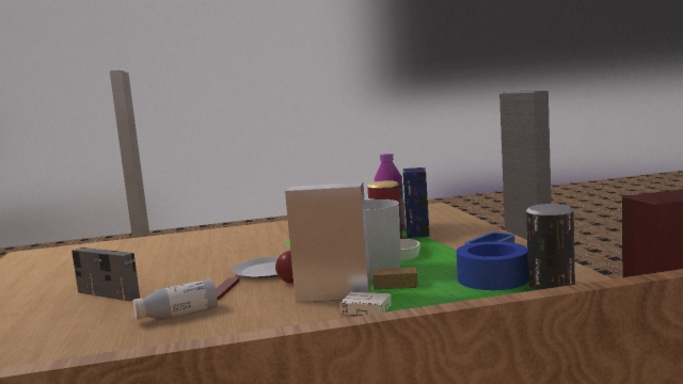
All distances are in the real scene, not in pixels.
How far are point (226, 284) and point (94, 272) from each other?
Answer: 230 mm.
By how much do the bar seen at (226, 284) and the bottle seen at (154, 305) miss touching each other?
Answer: 15 mm.
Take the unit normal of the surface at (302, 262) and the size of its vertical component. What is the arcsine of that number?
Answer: 0°.
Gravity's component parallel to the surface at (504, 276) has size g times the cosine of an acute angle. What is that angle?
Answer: 0°.
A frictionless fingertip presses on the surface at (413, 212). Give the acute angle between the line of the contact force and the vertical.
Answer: 90°.
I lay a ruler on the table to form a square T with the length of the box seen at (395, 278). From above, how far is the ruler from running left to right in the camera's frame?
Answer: 84°.
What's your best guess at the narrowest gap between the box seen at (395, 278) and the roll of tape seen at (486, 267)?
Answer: 64 mm.
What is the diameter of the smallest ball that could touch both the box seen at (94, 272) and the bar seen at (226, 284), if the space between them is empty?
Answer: 128 mm.
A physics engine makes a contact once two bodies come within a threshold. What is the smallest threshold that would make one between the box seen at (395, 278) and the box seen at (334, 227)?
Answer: 7 mm.
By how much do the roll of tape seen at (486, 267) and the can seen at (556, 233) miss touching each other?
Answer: 6 mm.
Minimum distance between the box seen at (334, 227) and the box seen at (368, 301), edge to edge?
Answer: 12 mm.
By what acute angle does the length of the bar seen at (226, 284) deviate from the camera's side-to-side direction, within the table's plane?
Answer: 80°.
